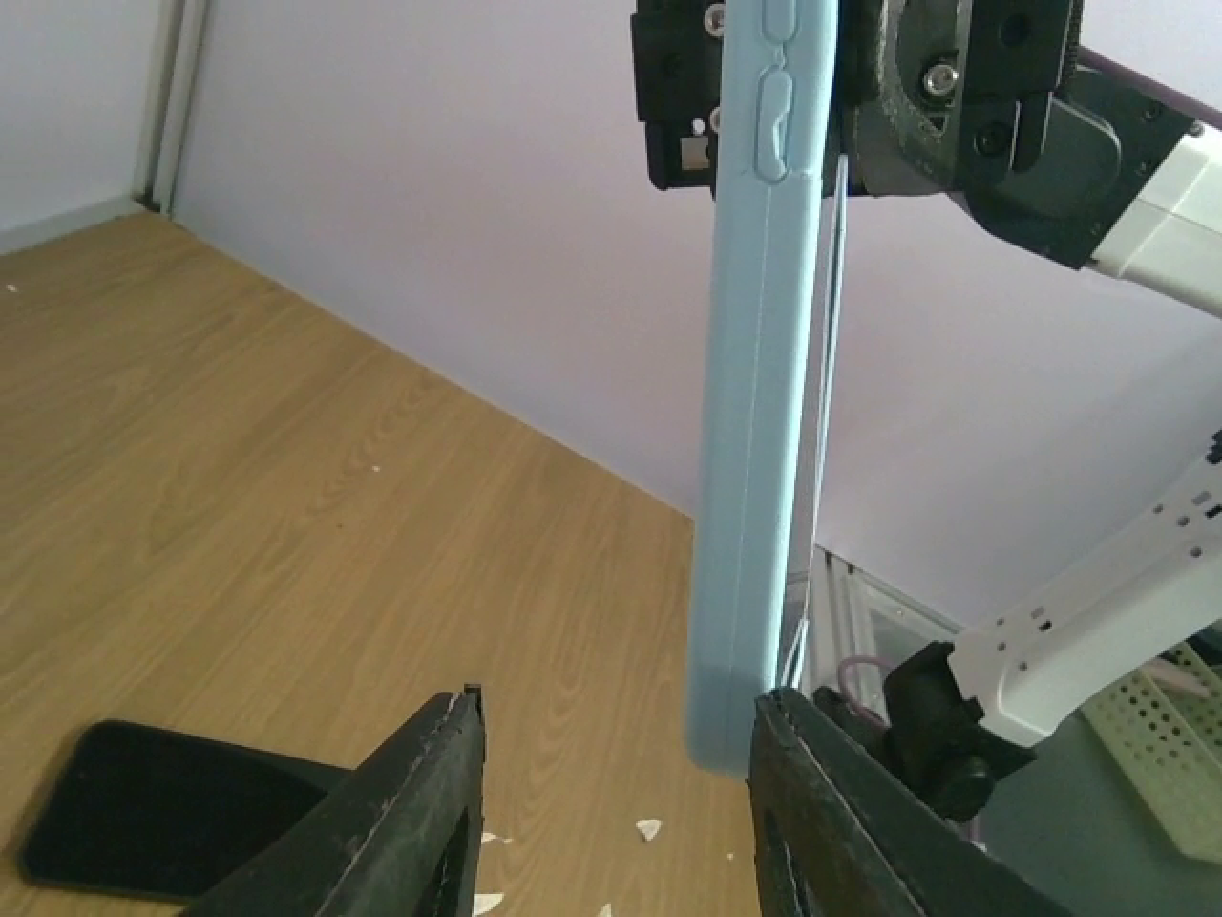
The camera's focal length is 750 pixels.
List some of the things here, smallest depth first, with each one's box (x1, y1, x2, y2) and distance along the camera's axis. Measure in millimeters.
black smartphone: [17, 720, 349, 902], 327 mm
beige plastic basket: [1083, 646, 1222, 864], 737 mm

